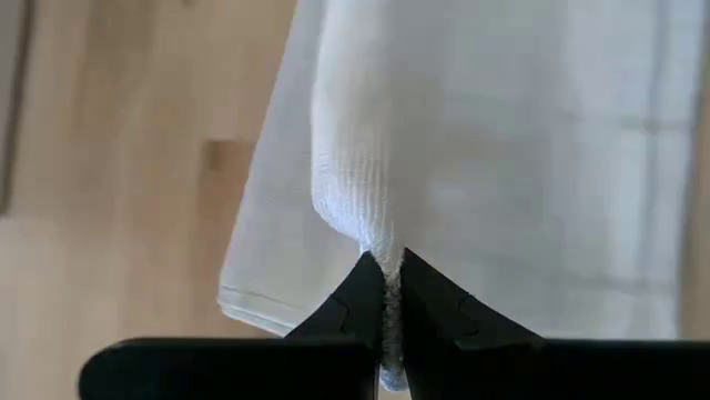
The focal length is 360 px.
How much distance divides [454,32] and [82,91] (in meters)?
0.230

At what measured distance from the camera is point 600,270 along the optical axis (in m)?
0.169

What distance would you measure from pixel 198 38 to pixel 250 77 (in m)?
0.046

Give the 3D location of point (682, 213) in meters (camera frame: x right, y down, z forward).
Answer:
(0.155, 0.005, 0.169)

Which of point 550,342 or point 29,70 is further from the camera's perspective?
point 29,70

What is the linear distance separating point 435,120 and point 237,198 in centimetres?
11.6

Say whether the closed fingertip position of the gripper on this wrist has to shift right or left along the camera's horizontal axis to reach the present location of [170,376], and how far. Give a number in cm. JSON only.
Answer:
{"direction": "left", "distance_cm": 2.8}

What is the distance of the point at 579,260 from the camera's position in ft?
0.561

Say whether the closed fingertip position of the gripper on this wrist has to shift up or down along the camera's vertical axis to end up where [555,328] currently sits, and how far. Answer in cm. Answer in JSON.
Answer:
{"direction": "down", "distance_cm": 3.9}

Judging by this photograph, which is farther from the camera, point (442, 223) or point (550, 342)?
point (442, 223)

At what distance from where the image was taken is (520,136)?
18.4 centimetres

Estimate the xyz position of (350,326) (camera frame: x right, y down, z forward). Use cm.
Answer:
(-0.1, 2.1, 6.1)

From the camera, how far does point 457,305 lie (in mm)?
70

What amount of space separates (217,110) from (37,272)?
14.1 cm

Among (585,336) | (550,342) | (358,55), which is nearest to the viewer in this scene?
(550,342)

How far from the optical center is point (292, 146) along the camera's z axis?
0.659 feet

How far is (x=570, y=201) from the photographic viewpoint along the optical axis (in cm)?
17.6

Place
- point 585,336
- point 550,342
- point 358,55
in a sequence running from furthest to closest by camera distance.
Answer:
point 358,55, point 585,336, point 550,342

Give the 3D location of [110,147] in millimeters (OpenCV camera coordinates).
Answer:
(-150, -34, 215)

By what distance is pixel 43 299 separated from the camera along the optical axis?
20.3 centimetres

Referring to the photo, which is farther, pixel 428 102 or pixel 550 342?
pixel 428 102

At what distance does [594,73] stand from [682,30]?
0.048 meters

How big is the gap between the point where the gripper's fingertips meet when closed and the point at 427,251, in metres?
0.074

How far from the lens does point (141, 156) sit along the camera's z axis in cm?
21.2

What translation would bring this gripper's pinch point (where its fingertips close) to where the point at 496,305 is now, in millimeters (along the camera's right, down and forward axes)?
(56, 30, 62)

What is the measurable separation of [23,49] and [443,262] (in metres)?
0.300

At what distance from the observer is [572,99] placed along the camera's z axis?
18.4cm
